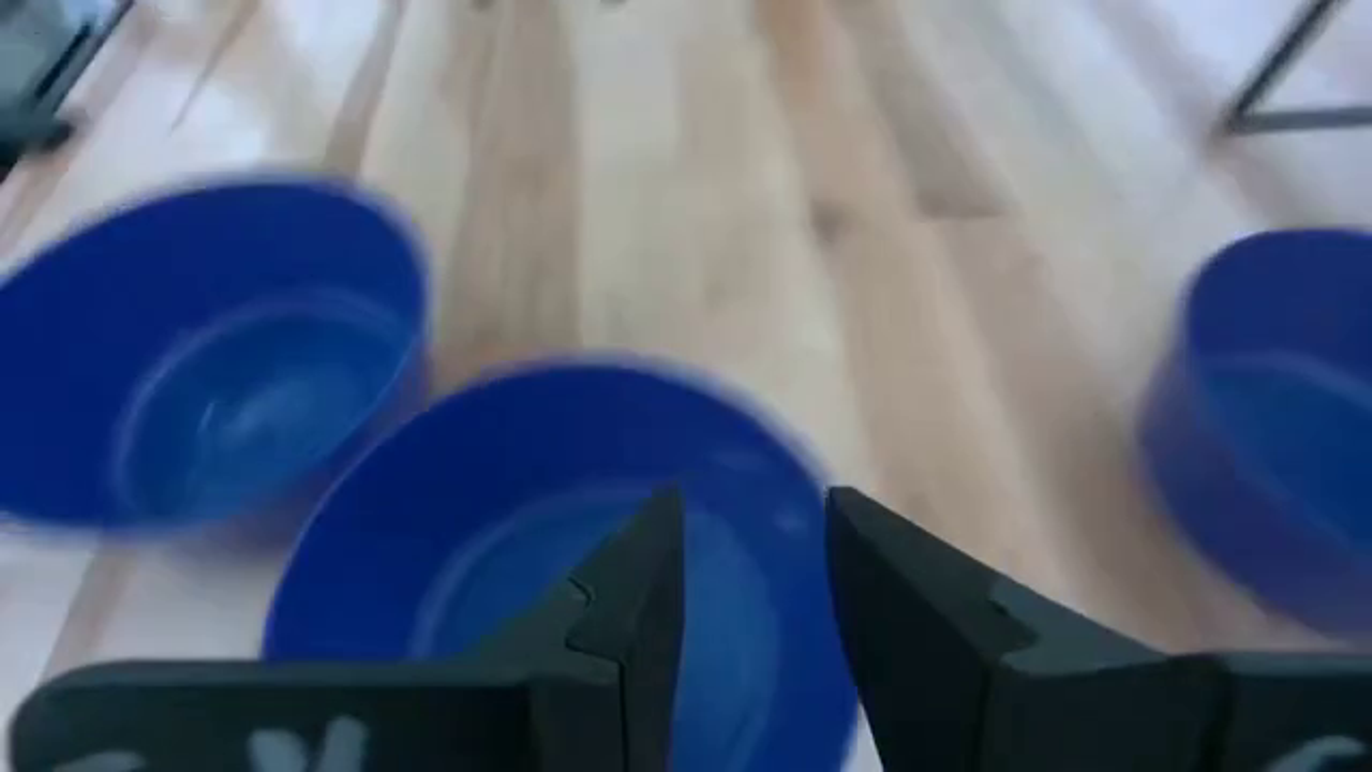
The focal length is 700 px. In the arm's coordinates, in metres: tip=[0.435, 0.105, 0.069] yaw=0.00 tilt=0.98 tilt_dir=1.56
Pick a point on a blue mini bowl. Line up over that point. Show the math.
Blue mini bowl: pixel (1255, 425)
Going straight down, the gripper lands at: (727, 641)
Offset right in the image ≈ 0.161 m
Offset up in the image ≈ 0.064 m
Image right, in the arm's axes = (cos(yaw), sin(yaw)) = (cos(0.00), sin(0.00)) = (1.000, 0.000)
Image up, in the arm's axes = (-sin(yaw), cos(yaw)) = (0.000, 1.000)
Move = offset right × image right + offset up × image up = 0.161 × (1.000, 0.000) + 0.064 × (0.000, 1.000) = (0.161, 0.064) m
Target = tip + move = (0.435, 0.105) + (0.161, 0.064) = (0.596, 0.169) m
Length of the move = √(0.161² + 0.064²) = 0.173 m
Lined up before the move (within 0.02 m)? 0.173 ≥ 0.02, so no
